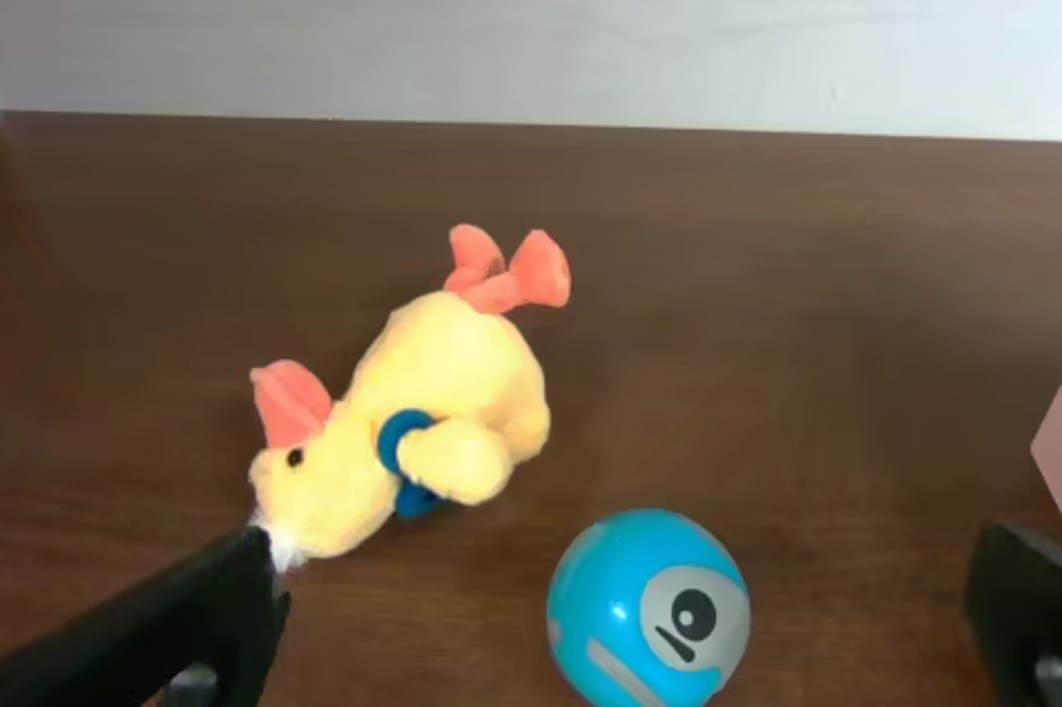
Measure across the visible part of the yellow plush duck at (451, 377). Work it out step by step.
Actual size ≈ 13.1 cm
Endpoints: (257, 515), (567, 296)
Apparent size = √((567 - 257)² + (515 - 296)²) = 380 px
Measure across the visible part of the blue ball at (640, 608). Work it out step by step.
Actual size ≈ 5.5 cm
Endpoints: (547, 608), (748, 608)
Apparent size = 748 - 547 = 201 px
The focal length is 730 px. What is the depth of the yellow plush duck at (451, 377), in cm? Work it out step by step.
Distance = focal length · actual size / apparent size = 730 · 13.1 / 380 = 25.2 cm
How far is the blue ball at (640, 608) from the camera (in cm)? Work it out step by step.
Distance = focal length · actual size / apparent size = 730 · 5.5 / 201 = 20.0 cm
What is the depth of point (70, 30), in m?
0.578
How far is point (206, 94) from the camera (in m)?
0.603
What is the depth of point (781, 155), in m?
0.558
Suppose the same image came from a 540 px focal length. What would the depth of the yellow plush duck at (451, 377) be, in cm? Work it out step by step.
Distance = focal length · actual size / apparent size = 540 · 13.1 / 380 = 18.6 cm
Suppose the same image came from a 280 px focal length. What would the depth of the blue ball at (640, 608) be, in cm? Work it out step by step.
Distance = focal length · actual size / apparent size = 280 · 5.5 / 201 = 7.7 cm
